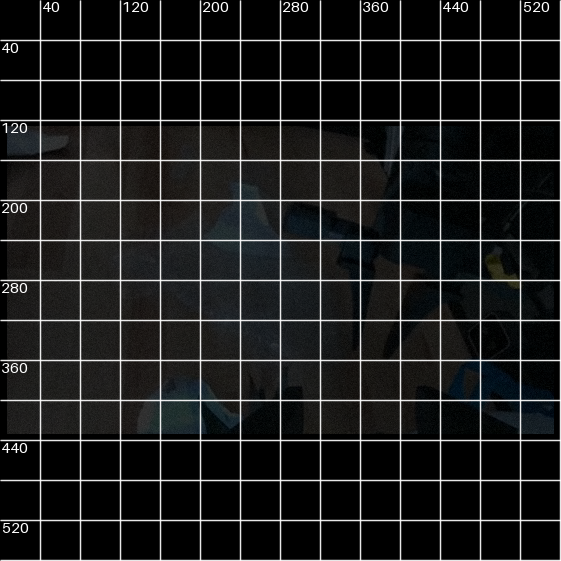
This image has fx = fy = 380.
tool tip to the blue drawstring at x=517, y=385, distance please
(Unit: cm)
30.9 centimetres
